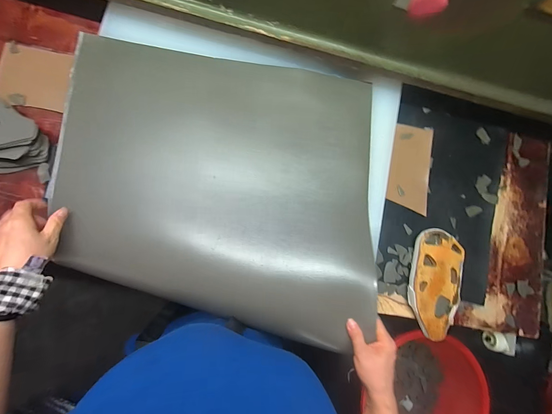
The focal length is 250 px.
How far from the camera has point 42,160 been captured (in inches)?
17.98

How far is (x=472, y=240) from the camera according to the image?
555 mm

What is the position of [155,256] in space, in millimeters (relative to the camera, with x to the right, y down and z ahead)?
(-206, 85, 433)

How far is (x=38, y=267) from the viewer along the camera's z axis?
1.118 ft

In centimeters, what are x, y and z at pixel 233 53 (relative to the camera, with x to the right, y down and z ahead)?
(-8.1, -29.2, 48.1)

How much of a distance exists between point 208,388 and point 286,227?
269 millimetres

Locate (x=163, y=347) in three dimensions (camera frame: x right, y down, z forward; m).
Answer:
(-0.122, 0.152, 0.273)

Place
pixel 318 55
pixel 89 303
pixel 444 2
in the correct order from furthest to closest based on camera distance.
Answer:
pixel 89 303
pixel 318 55
pixel 444 2

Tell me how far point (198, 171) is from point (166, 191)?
0.067m

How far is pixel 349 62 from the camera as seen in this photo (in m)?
0.479

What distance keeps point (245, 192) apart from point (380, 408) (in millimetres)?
394

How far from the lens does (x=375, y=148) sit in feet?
1.677

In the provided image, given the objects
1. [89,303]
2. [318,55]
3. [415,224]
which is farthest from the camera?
[89,303]

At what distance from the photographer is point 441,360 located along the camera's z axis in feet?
2.671

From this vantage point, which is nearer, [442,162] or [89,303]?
[442,162]

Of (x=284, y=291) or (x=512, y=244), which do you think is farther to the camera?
(x=512, y=244)

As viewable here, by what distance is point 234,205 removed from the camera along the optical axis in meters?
0.456

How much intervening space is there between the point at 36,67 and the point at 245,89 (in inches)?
15.71

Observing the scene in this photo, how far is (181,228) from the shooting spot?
1.444 feet

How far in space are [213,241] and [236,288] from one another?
8.9cm

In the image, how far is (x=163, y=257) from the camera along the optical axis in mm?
432

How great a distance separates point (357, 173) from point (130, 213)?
0.428m

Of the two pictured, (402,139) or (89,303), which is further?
(89,303)
